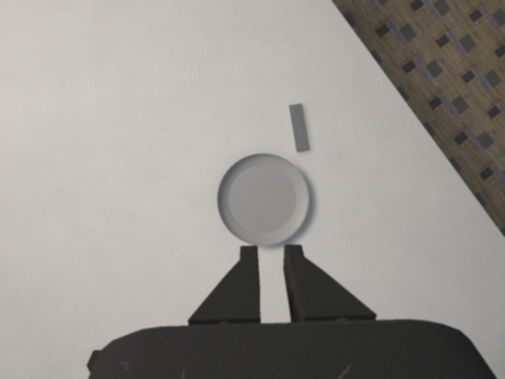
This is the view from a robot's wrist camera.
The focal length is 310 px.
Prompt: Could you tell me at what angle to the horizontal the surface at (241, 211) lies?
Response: 0°

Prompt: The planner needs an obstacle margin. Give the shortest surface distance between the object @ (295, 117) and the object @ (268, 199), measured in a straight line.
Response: 2.0 cm

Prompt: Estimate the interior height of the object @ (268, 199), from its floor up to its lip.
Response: 0.9 cm

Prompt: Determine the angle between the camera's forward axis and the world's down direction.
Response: 4°

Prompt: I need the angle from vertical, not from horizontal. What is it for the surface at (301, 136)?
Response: 90°

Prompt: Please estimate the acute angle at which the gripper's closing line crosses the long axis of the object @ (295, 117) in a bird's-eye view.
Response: 82°

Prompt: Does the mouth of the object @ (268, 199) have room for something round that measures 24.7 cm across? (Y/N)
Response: N

